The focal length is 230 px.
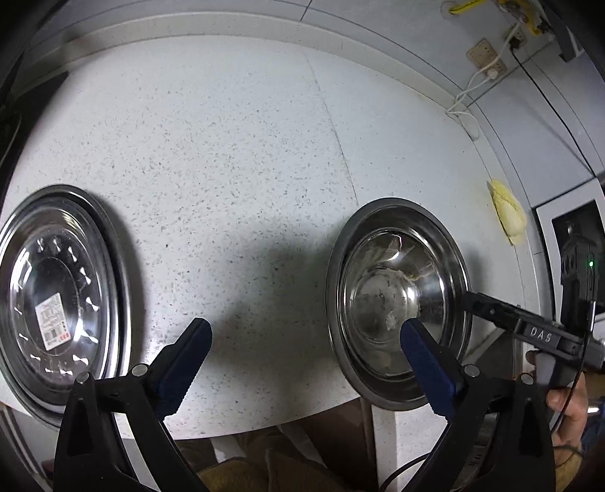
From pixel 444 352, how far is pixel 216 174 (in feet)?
0.71

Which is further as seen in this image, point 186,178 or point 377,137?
point 377,137

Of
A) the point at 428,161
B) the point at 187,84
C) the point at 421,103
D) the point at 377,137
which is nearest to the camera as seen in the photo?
the point at 187,84

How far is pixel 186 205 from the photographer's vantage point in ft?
0.60

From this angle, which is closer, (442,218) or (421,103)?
(442,218)

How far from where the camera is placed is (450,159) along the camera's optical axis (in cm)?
40.2

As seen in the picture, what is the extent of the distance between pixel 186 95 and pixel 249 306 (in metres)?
0.25

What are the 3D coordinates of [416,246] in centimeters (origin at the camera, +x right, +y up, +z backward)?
(11.6, 0.0, -21.8)

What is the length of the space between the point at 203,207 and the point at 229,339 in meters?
0.11

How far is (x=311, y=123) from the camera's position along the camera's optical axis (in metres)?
0.27

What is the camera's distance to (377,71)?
0.42 metres

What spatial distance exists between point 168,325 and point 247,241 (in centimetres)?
9.6

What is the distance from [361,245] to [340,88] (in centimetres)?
29.5

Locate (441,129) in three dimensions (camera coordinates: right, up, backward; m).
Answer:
(0.334, 0.286, -0.441)

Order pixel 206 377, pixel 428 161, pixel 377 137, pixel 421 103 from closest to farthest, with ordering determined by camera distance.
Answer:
pixel 206 377, pixel 377 137, pixel 428 161, pixel 421 103

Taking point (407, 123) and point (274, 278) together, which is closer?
point (274, 278)

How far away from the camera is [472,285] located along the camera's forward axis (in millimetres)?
305

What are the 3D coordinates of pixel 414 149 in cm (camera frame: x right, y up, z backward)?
(18.9, 16.6, -34.2)

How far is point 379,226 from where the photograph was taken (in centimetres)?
19.1

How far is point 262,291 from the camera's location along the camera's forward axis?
187 millimetres

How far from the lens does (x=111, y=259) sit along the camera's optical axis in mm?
126

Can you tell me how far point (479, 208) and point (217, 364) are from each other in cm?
53.8

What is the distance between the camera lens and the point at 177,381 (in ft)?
0.22
